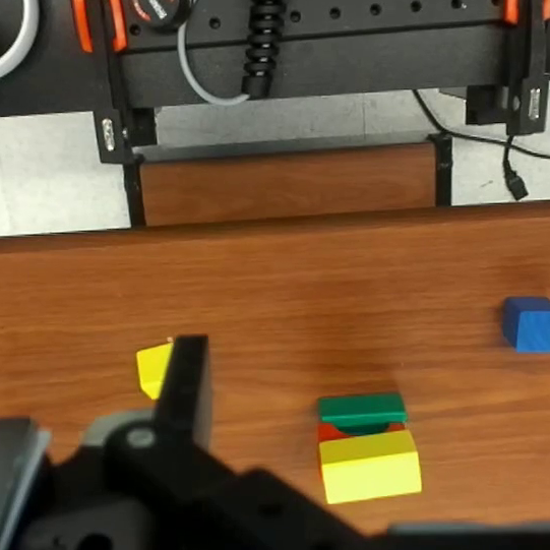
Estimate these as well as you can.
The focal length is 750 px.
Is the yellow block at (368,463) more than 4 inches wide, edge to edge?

No.

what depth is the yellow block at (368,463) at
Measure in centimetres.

48.1

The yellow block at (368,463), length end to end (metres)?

0.062

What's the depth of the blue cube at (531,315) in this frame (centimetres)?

49.8

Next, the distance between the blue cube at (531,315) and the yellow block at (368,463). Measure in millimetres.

146

